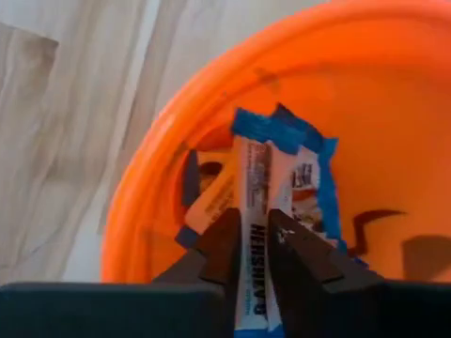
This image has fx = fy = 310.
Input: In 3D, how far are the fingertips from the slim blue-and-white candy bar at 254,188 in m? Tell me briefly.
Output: The slim blue-and-white candy bar at 254,188 lies roughly 0.020 metres from the fingertips.
